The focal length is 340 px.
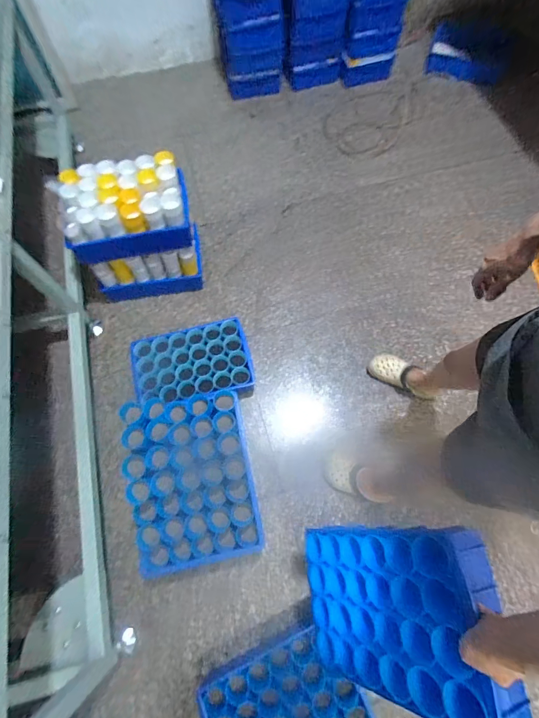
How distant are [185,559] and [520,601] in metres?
1.002

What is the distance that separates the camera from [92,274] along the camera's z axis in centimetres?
134.5

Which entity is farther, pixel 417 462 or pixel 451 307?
pixel 451 307

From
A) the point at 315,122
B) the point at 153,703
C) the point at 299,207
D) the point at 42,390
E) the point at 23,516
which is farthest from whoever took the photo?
the point at 315,122

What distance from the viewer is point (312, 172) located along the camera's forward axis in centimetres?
164.5

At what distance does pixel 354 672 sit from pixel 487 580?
0.326 m

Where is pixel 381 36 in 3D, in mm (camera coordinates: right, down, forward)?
(576, -1664, 1772)

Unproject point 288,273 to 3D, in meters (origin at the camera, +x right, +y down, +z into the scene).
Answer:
(0.078, -0.359, 1.433)

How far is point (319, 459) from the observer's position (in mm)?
1176

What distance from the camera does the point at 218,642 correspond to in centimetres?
102.1

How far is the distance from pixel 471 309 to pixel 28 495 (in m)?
1.758

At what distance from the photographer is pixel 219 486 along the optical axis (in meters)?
0.990

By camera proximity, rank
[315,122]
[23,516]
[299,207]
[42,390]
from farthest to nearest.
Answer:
1. [315,122]
2. [299,207]
3. [42,390]
4. [23,516]

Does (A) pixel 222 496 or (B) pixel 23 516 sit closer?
(A) pixel 222 496

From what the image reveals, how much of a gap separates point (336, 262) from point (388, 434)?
0.735 meters

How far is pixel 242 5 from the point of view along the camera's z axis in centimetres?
158.3

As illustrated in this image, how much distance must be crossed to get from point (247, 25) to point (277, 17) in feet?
0.535

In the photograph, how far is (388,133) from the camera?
1713mm

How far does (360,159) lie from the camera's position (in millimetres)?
1667

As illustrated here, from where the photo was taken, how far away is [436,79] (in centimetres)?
180.8

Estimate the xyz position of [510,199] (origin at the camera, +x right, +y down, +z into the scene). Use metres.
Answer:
(1.111, -0.736, 1.580)

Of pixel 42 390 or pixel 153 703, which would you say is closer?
pixel 153 703

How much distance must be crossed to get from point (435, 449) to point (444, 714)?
0.726 m
